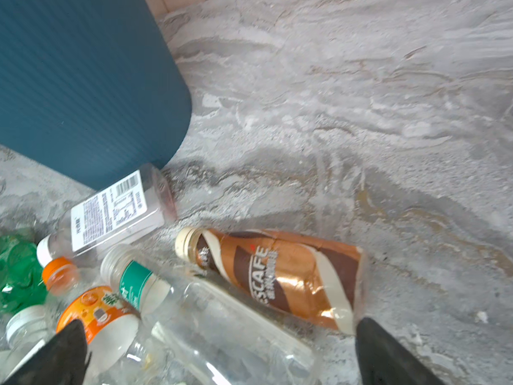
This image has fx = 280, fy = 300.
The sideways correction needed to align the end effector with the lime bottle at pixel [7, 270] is nine inches to the left.
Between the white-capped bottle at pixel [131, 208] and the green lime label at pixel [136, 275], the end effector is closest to the green lime label.
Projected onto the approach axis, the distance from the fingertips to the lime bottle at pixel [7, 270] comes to seven inches.
